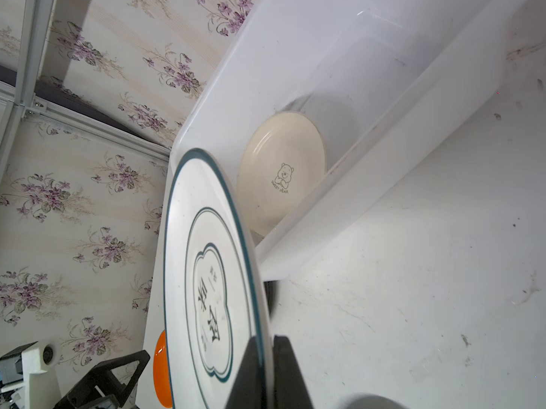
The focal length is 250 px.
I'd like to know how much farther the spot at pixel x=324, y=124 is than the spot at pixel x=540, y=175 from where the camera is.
Roughly 0.181 metres
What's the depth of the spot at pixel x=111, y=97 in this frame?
Roughly 0.698 metres
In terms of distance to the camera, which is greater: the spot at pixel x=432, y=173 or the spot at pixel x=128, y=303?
The spot at pixel x=128, y=303
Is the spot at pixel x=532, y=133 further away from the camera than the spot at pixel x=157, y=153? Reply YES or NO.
NO
